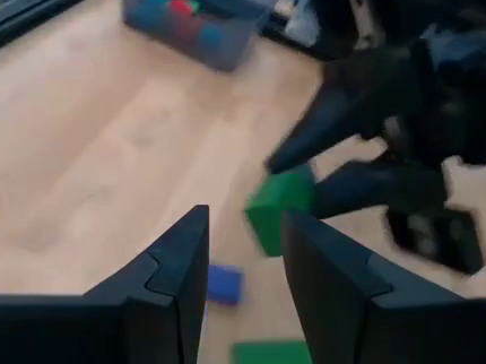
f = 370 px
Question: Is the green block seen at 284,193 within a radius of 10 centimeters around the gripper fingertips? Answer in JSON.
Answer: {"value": true}

